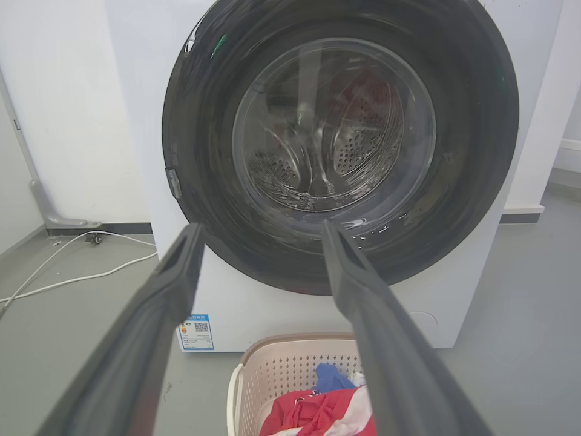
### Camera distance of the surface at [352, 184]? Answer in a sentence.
The depth of the surface at [352, 184] is 53.5 centimeters.

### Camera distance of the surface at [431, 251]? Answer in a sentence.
The depth of the surface at [431, 251] is 48.6 centimeters.

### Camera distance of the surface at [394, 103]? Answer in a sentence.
The depth of the surface at [394, 103] is 44.7 centimeters.

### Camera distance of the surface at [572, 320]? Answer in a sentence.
The depth of the surface at [572, 320] is 78.2 centimeters.

